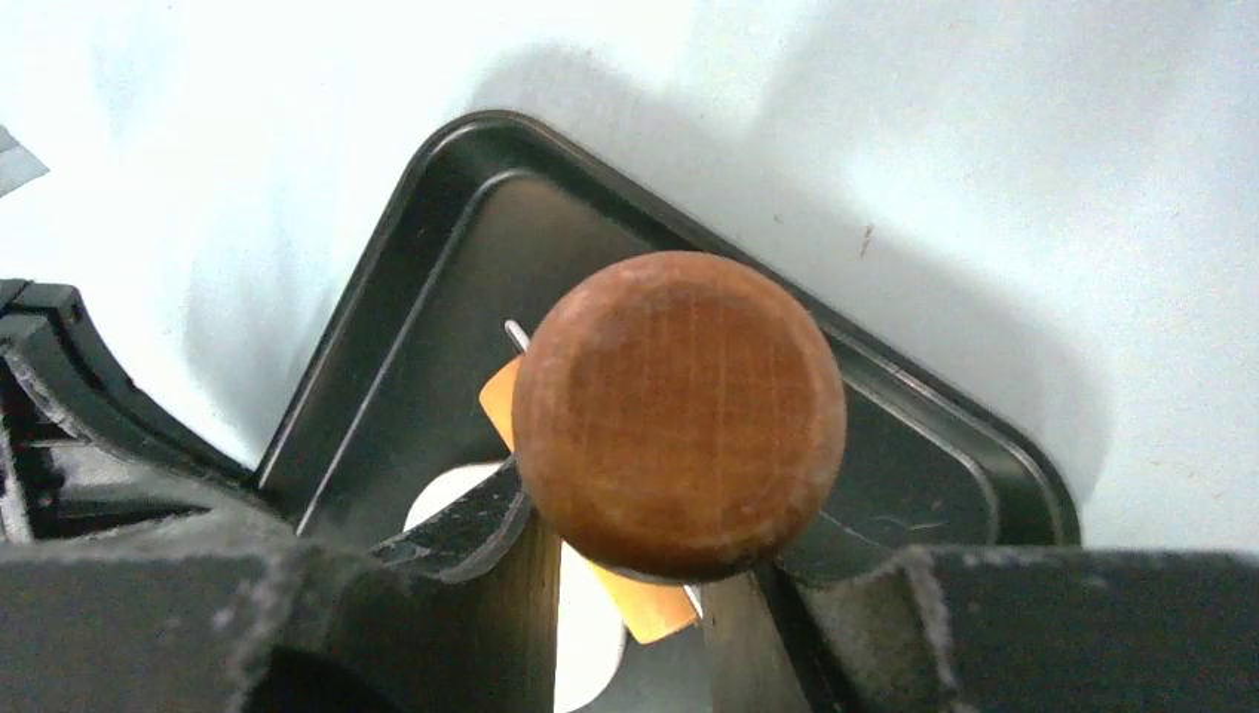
**Judging by the image, how wide do you think the wooden roller @ (679,416) is? Roughly is fine. Spell it out.**
four centimetres

**Tell me how far into the scene the black tray sits, measured from the camera. Roughly is fine. Spell it out.**
twenty-four centimetres

